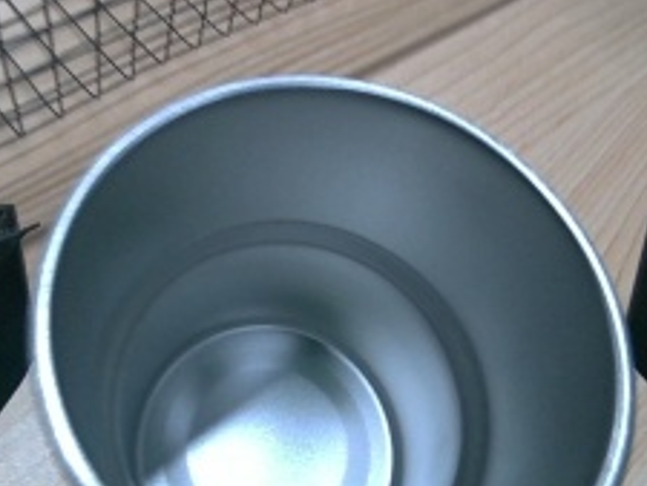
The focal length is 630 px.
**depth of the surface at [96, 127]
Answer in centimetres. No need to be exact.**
19 centimetres.

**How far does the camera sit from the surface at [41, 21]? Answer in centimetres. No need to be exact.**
21 centimetres.

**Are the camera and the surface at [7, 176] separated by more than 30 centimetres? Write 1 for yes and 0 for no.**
0

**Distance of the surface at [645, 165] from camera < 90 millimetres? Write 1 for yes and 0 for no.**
0

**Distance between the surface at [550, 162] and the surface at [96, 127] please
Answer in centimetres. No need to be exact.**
15 centimetres.

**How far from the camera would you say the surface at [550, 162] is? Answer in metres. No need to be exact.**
0.22 metres.

